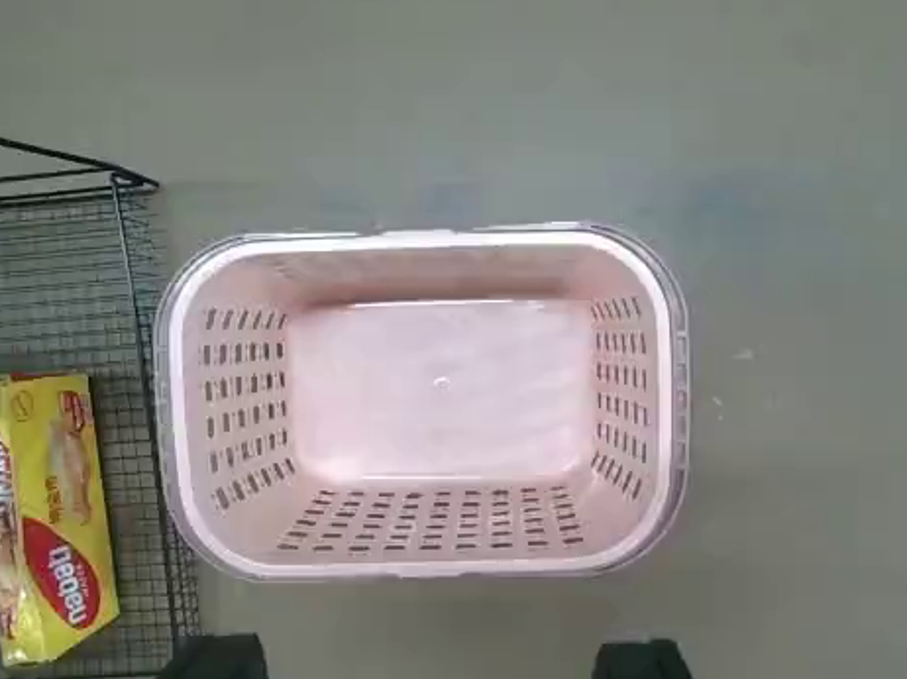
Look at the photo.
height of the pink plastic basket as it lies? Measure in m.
0.173m

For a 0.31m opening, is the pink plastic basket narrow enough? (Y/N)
Y

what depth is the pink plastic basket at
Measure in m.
0.594m

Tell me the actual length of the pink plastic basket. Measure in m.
0.296m

